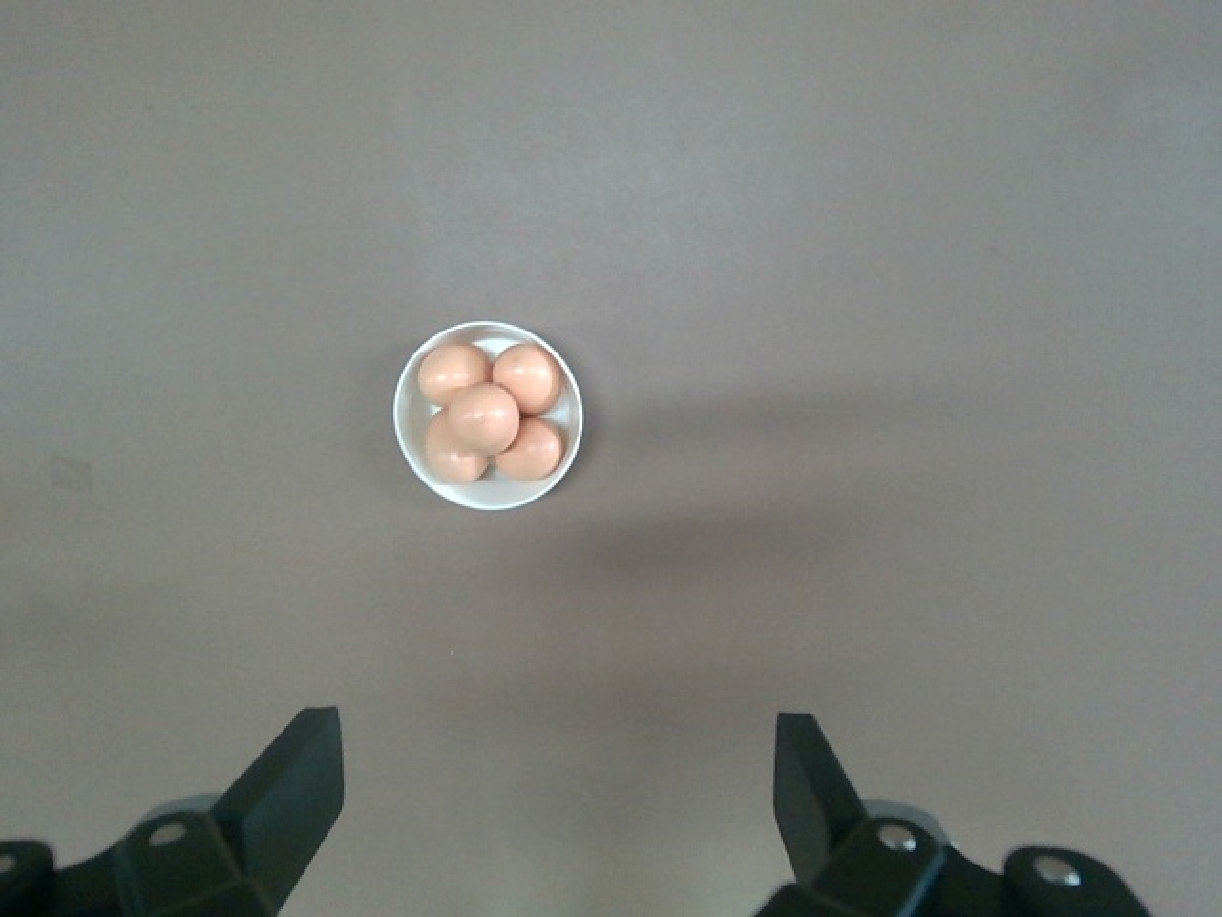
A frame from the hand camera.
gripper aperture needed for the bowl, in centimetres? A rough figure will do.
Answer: 12 cm
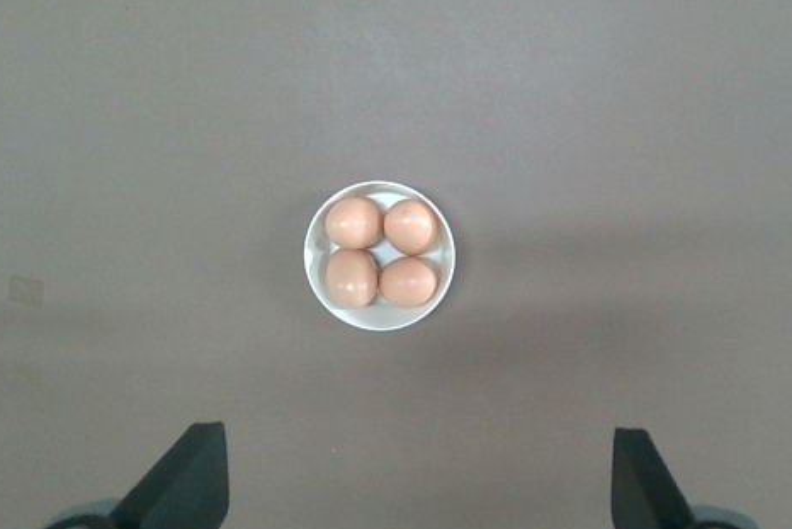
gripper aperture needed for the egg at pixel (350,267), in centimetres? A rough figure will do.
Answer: 4 cm
